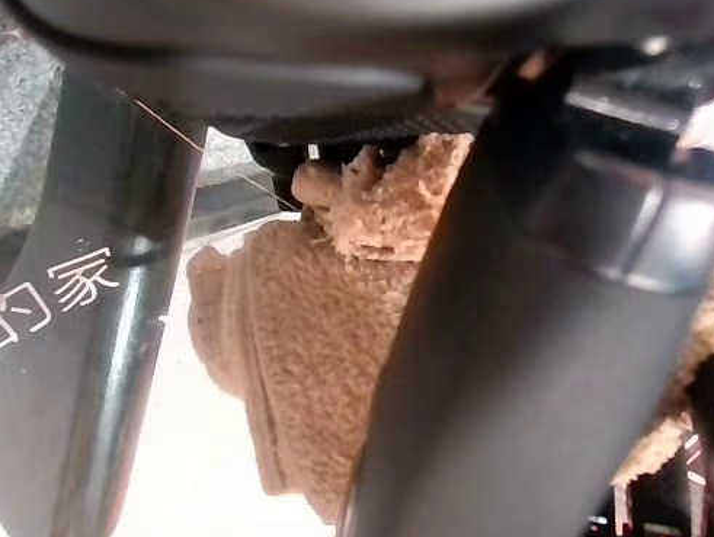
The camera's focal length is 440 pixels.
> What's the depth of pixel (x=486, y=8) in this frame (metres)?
~0.047 m
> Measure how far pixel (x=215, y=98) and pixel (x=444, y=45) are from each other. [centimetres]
~3.1 cm
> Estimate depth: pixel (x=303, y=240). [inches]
~4.6 in
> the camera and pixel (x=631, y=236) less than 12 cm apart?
yes
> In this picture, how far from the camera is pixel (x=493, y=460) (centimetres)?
~6.3 cm
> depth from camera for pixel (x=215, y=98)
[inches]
~2.4 in
